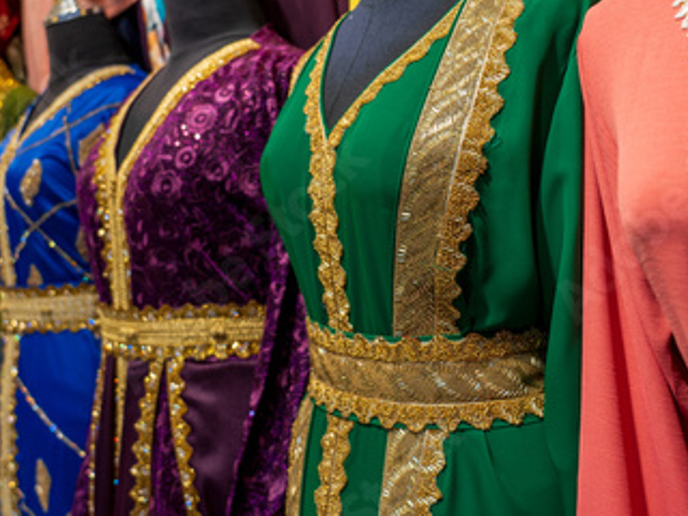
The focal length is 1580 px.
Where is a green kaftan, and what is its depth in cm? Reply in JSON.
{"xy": [491, 250], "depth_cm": 163.1}
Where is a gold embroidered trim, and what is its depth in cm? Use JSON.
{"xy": [454, 149], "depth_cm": 161.2}
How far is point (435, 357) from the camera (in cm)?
167.3
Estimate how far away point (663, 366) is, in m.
1.45
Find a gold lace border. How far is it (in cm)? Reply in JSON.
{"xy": [426, 347], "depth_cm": 167.8}
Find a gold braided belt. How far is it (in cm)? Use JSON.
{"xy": [428, 379], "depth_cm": 167.7}
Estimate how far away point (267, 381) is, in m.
2.03
